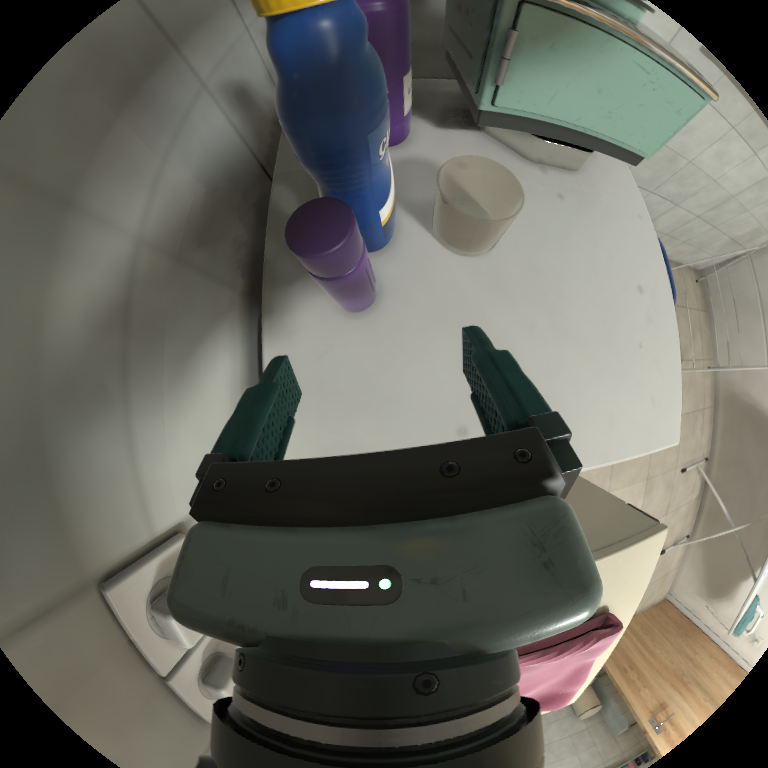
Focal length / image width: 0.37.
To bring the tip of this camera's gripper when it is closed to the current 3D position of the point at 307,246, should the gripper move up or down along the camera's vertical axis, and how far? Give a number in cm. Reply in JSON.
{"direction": "up", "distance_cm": 6.2}

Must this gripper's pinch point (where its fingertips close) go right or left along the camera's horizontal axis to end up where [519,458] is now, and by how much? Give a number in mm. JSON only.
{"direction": "right", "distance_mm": 35}

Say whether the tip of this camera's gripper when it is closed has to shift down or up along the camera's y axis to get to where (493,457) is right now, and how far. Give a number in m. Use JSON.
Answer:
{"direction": "down", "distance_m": 0.029}

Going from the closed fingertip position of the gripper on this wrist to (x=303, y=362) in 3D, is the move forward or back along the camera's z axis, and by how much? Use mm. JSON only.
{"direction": "forward", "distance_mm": 116}

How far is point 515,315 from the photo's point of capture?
254 mm

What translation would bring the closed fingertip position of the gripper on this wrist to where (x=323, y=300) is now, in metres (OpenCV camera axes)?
(-0.056, -0.071, 0.114)

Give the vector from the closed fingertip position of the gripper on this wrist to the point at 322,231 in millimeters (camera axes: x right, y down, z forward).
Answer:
(-29, -71, -18)

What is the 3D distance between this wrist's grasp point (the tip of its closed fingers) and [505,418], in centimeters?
8.4

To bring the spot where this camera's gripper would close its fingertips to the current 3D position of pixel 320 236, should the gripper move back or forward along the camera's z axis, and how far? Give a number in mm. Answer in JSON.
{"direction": "back", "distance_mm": 18}

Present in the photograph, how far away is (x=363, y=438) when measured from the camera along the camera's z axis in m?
0.266

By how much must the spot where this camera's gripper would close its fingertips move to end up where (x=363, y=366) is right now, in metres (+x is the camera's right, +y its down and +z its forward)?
(-0.015, -0.004, 0.112)

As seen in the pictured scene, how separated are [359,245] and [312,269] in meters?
0.032

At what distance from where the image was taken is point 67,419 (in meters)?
0.076

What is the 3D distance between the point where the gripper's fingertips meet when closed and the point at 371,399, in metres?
0.116

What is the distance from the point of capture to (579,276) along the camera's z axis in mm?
247

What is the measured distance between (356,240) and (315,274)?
3.7cm

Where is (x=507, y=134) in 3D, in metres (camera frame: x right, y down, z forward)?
(0.154, -0.311, 0.227)

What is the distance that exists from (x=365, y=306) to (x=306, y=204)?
0.125m

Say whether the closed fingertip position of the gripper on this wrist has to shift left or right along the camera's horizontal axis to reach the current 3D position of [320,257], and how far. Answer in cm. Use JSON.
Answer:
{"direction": "left", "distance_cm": 3.0}

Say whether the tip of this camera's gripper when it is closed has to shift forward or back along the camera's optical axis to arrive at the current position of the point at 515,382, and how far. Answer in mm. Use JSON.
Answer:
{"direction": "back", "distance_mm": 58}
